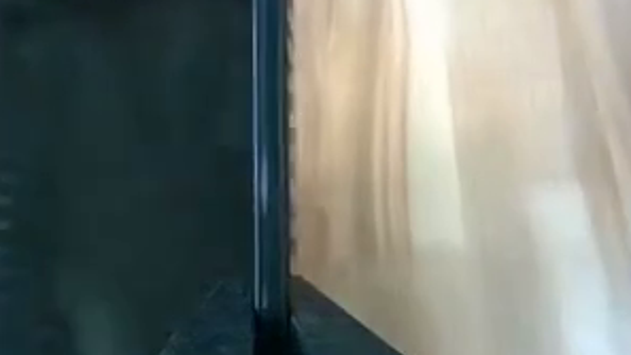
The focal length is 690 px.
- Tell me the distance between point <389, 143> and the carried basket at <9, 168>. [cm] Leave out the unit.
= 12.7
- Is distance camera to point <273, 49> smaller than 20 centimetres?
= yes
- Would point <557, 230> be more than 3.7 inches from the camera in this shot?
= yes
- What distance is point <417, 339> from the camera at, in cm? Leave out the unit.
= 21.1
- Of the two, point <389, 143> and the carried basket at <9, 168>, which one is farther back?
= point <389, 143>
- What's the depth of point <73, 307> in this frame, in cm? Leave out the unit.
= 17.3
